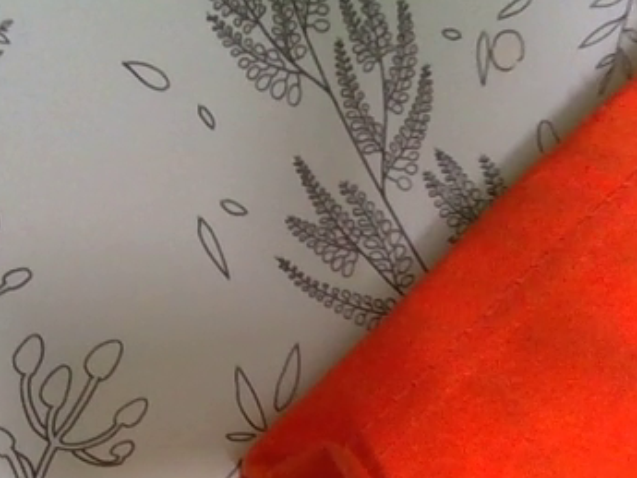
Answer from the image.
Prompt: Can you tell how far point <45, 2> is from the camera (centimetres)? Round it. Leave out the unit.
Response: 9

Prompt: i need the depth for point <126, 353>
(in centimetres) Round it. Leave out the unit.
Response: 10

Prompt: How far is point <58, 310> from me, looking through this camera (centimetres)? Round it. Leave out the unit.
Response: 9

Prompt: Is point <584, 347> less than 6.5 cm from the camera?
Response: Nope.

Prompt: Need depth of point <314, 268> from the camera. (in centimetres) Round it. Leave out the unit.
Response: 11

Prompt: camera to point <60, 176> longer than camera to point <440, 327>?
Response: Nope.

